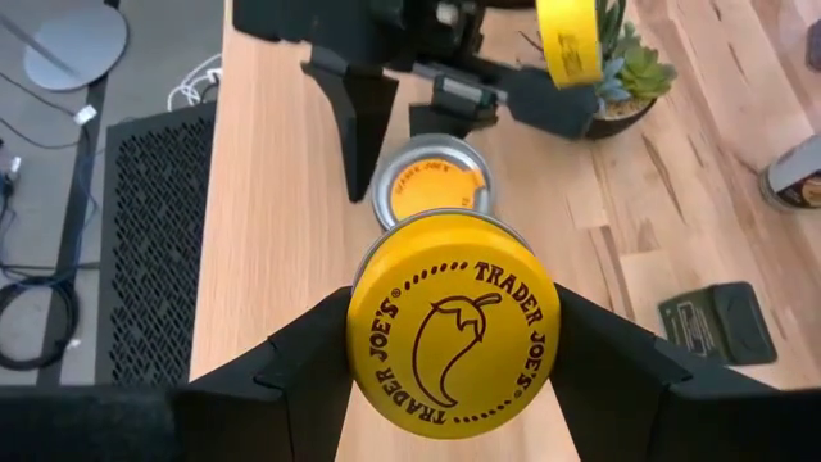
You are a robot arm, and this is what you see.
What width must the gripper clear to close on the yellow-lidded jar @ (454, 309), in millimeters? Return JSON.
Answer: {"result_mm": 45}
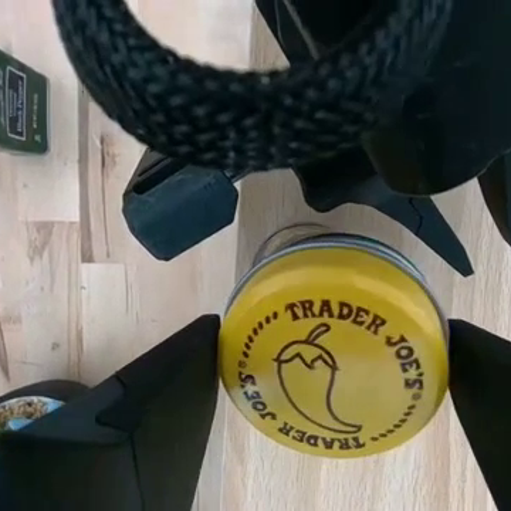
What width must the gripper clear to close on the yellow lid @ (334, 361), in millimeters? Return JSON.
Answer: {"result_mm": 46}
